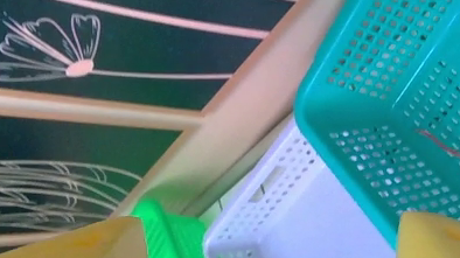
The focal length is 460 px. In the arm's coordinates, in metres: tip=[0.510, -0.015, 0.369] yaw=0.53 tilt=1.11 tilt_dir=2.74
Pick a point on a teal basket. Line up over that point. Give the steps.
Teal basket: pixel (377, 86)
Going straight down, the gripper lands: right of the image
Offset right in the image ≈ -0.198 m
Offset up in the image ≈ 0.138 m
Image right, in the arm's axes = (cos(yaw), sin(yaw)) = (cos(0.53), sin(0.53)) = (0.863, 0.506)
Image up, in the arm's axes = (-sin(yaw), cos(yaw)) = (-0.506, 0.863)
Move = offset right × image right + offset up × image up = -0.198 × (0.863, 0.506) + 0.138 × (-0.506, 0.863) = (-0.241, 0.019) m
Target = tip + move = (0.510, -0.015) + (-0.241, 0.019) = (0.269, 0.004) m
Distance to move = √((-0.241)² + 0.019²) = 0.242 m
Lined up before the move (within 0.02 m)? 0.242 ≥ 0.02, so no
